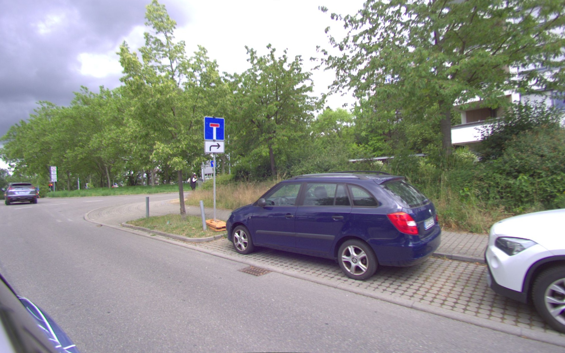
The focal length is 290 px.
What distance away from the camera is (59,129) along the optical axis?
124 ft

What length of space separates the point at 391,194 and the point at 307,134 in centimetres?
995

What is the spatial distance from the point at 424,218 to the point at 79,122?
4443 cm

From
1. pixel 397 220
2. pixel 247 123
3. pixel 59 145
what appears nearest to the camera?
pixel 397 220

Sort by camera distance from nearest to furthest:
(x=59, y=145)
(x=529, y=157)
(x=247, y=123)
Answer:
(x=529, y=157) < (x=247, y=123) < (x=59, y=145)

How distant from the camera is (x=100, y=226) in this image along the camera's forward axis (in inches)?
419

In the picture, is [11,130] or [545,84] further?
[11,130]

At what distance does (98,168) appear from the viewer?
6727cm

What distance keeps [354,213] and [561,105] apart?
6.88 metres

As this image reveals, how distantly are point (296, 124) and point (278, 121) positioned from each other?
4.85 ft

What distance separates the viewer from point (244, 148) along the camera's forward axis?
12.7 meters

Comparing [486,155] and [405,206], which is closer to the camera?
[405,206]

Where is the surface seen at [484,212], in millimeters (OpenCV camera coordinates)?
(4768, 835, 6776)

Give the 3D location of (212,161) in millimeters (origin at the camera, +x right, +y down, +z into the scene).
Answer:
(-2037, -432, 9079)

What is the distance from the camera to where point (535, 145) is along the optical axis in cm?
663

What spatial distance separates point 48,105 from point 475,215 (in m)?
54.4

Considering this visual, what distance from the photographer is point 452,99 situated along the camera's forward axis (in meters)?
6.97

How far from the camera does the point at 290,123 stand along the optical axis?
12.8 metres

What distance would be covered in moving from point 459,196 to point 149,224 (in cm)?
918

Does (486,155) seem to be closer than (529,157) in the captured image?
No

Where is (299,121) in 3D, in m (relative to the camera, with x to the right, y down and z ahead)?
(0.93, -2.31, 13.01)

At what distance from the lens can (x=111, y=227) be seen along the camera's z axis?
10.4 meters

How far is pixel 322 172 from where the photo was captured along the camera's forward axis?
1066cm
